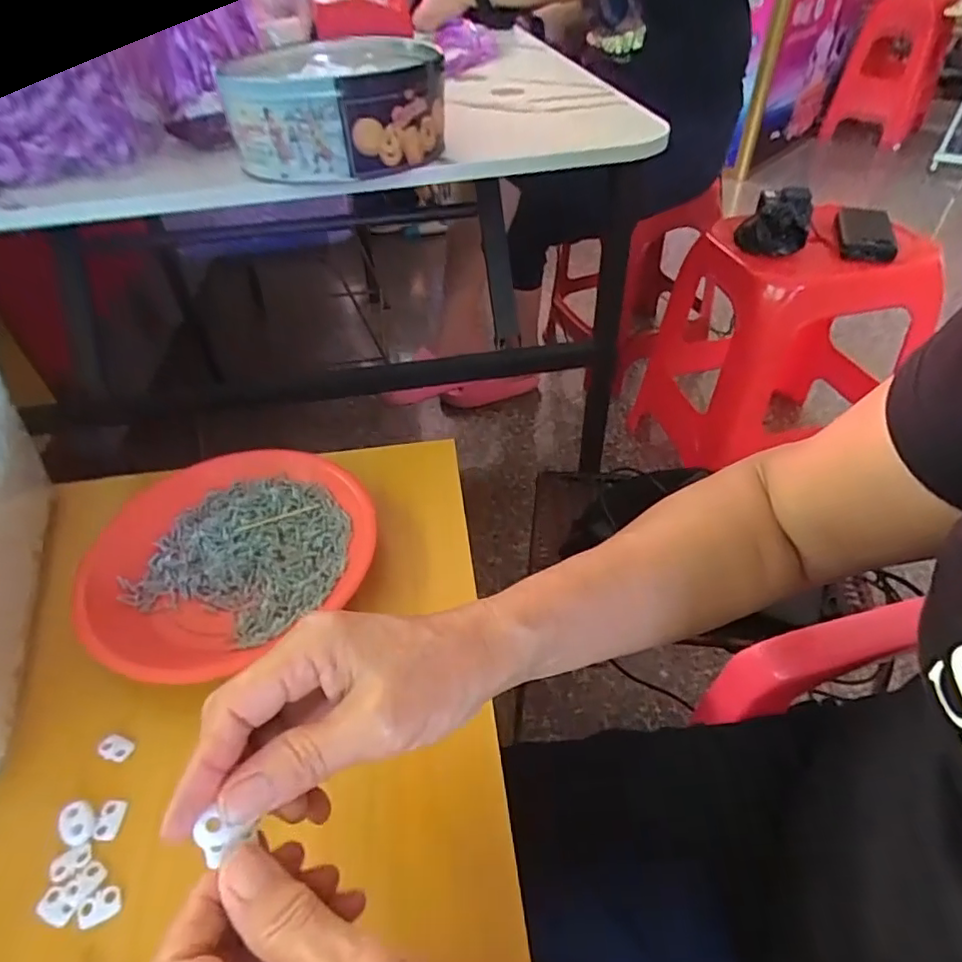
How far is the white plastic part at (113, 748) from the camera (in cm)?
33.8
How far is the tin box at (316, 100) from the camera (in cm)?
56.2
